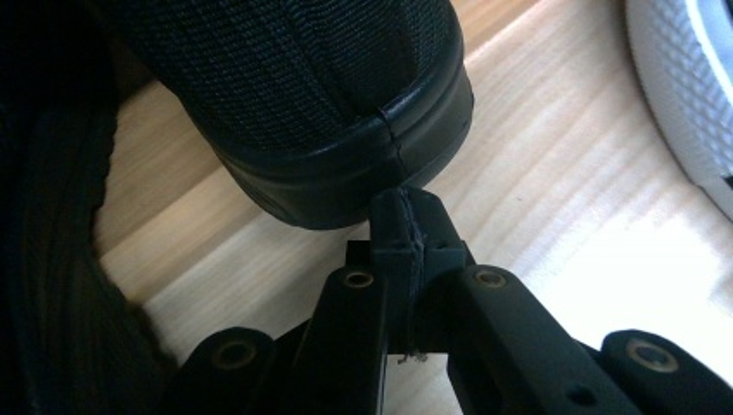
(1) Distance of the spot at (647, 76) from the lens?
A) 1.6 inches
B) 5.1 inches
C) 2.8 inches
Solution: B) 5.1 inches
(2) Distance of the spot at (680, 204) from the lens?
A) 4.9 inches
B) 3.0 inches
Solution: A) 4.9 inches
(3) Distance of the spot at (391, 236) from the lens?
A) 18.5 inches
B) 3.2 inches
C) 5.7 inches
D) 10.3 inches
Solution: B) 3.2 inches
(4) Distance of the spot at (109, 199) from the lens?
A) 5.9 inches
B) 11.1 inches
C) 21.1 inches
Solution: A) 5.9 inches
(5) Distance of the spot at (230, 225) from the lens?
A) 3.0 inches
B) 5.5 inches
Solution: B) 5.5 inches
